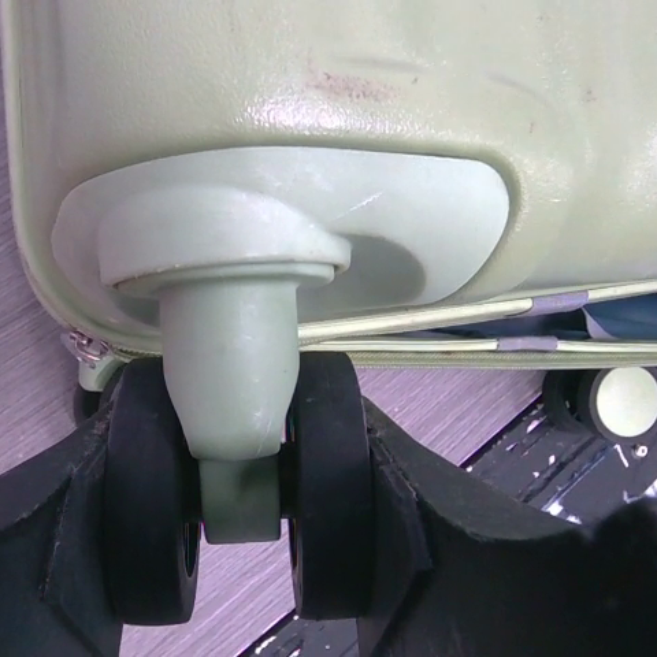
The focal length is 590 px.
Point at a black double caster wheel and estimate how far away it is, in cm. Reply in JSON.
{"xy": [149, 466], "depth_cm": 10.3}
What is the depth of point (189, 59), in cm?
9.2
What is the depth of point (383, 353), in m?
0.243
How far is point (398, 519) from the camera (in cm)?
8.1
